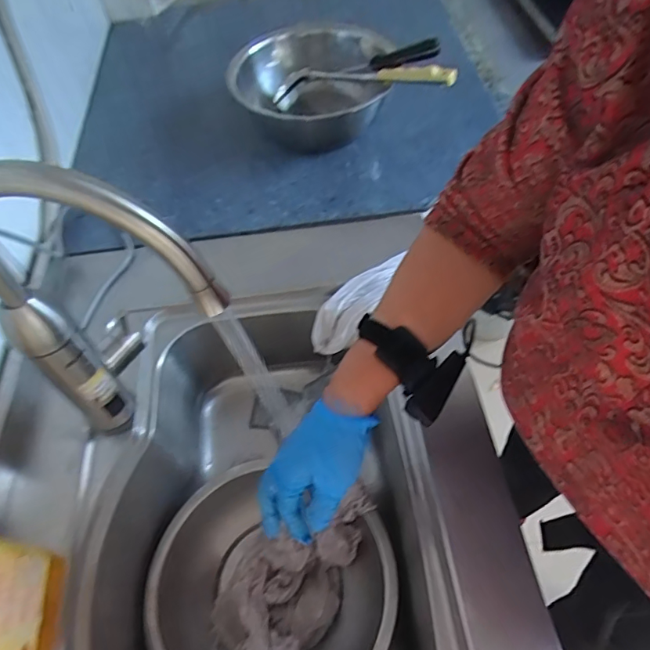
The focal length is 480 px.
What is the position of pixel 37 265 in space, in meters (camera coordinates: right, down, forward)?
(-0.404, -0.083, 0.674)

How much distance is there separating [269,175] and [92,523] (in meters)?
0.580

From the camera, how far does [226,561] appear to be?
670 millimetres

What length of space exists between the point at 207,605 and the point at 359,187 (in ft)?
2.138

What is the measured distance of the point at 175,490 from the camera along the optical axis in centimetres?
66.0

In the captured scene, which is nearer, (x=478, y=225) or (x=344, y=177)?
(x=478, y=225)

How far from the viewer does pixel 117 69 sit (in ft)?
3.596

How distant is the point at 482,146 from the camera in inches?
15.03

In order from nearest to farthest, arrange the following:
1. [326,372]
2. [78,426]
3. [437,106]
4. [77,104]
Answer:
1. [78,426]
2. [326,372]
3. [437,106]
4. [77,104]

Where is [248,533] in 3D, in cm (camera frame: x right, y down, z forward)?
(-10.9, 29.9, 68.8)

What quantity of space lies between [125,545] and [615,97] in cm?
62.7

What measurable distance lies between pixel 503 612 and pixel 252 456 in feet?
1.367

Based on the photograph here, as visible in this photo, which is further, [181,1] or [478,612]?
[181,1]

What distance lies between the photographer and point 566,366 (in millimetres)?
281

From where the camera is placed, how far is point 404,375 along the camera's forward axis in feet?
1.417

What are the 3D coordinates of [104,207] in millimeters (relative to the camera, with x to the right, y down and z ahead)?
(-133, -71, 289)

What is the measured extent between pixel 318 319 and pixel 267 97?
493mm

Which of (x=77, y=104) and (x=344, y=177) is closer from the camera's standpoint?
(x=344, y=177)

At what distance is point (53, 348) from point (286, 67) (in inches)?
29.73

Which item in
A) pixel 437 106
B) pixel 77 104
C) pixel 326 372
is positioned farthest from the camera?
pixel 77 104

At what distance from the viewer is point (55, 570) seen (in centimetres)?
49.8

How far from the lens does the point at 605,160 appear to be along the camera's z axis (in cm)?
24.9

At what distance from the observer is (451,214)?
0.410 meters
